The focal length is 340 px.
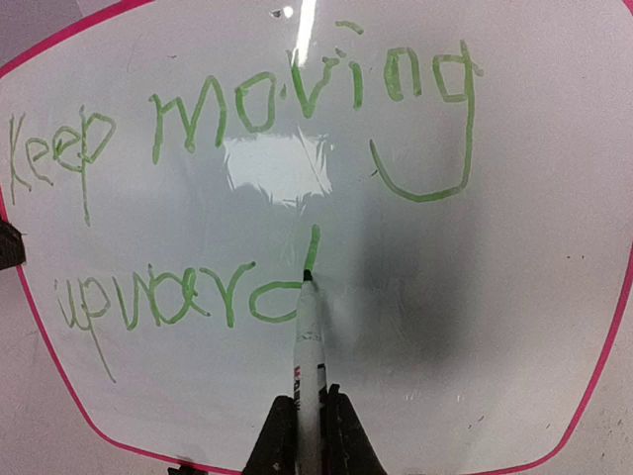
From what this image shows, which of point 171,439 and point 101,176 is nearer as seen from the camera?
point 101,176

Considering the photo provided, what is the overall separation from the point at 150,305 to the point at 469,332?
0.149m

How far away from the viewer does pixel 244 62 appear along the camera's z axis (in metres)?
0.111

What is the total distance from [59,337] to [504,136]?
265 mm

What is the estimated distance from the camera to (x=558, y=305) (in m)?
0.123

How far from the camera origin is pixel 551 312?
0.410 ft

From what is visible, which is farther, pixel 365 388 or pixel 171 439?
pixel 171 439

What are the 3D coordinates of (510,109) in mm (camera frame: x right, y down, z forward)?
(73, -47, 103)

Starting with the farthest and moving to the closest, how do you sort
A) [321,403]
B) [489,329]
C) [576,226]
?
[489,329], [576,226], [321,403]

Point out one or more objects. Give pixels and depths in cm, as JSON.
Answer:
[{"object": "marker", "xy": [310, 336], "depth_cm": 10.8}]

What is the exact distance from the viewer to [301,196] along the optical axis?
124 mm

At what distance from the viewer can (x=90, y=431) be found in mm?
238

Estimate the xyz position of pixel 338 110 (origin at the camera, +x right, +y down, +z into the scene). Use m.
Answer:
(0.010, -0.045, 0.113)

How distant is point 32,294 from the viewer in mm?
168

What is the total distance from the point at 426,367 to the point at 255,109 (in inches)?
5.17

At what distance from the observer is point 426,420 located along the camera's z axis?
0.154m

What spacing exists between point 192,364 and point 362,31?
0.169m

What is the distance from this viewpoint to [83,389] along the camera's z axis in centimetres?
18.9
